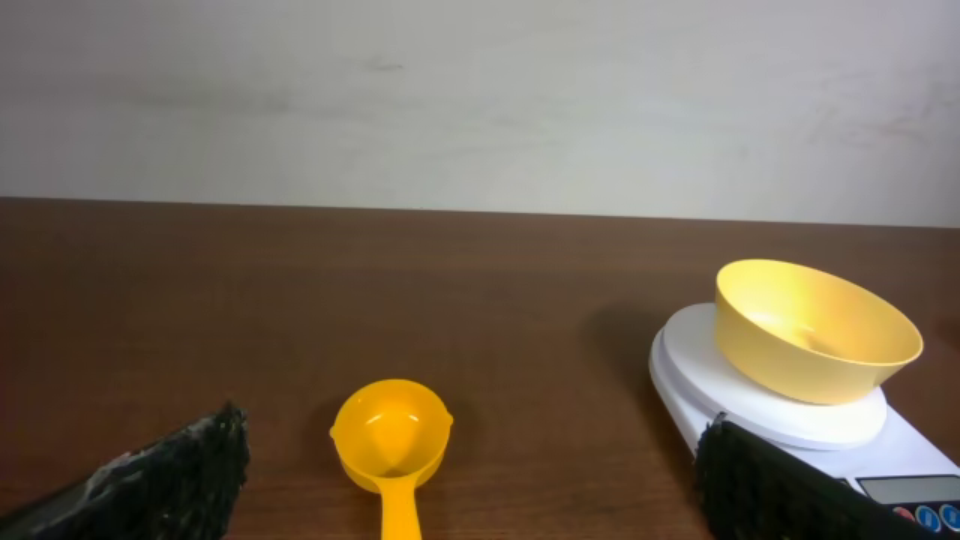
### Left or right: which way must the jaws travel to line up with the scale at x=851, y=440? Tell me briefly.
Easy: right.

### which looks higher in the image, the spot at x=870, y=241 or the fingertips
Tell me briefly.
The spot at x=870, y=241 is higher in the image.

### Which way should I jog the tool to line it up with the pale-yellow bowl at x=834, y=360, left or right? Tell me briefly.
Right, that's it.

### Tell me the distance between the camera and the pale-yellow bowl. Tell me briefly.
It's about 0.27 m away.

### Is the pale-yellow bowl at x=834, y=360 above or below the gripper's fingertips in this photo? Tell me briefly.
The pale-yellow bowl at x=834, y=360 appears above the gripper's fingertips in the photo.

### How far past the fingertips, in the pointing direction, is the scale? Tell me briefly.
Around 0.14 m forward.

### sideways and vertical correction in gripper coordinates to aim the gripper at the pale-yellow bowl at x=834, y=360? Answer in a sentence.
It's 0.20 m right and 0.09 m down in the gripper's frame.

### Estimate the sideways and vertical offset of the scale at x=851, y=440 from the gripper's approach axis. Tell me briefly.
Shift 0.22 m right and 0.15 m down.

